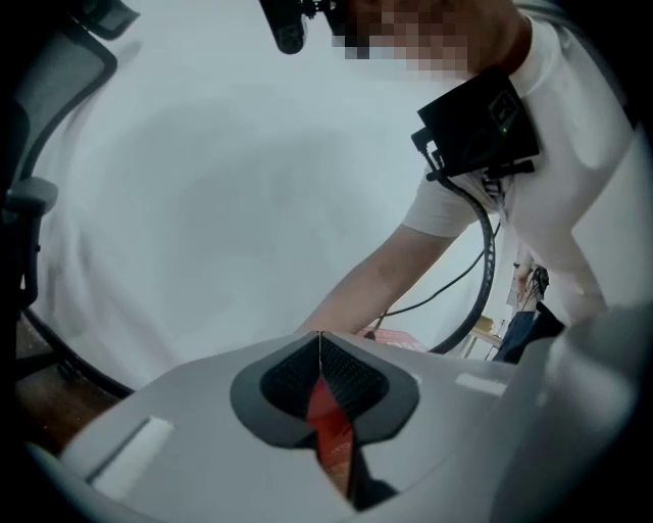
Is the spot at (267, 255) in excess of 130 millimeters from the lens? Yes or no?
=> yes
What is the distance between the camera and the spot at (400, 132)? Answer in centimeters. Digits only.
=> 43.9
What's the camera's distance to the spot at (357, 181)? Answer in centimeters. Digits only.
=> 39.9
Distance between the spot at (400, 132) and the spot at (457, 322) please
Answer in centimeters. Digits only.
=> 120.6
